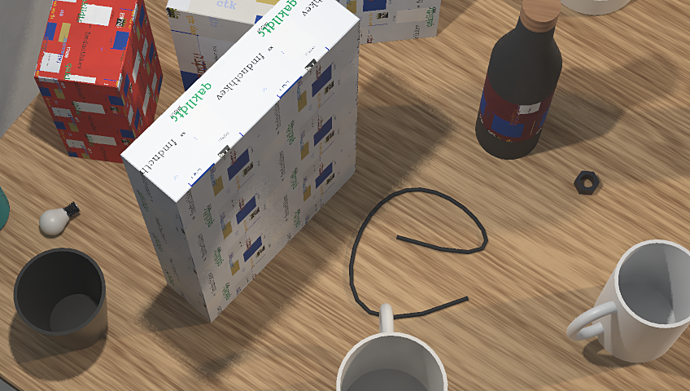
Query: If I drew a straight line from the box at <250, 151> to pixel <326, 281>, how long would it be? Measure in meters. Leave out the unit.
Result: 0.26
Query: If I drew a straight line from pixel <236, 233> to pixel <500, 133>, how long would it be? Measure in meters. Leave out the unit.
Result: 0.27
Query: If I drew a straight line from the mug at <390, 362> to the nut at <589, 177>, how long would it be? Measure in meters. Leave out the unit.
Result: 0.26
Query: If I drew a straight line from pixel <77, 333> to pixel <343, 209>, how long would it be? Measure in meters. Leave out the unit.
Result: 0.27
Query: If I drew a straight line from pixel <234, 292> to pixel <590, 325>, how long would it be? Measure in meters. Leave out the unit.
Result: 0.31
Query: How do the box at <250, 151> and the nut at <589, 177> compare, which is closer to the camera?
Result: box
